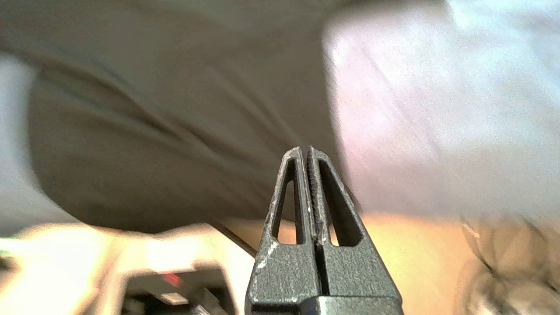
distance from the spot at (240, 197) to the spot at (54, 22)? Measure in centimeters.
roughly 42.9 centimeters
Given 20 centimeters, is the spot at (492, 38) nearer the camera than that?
nope
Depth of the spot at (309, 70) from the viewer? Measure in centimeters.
roughly 42.1 centimeters
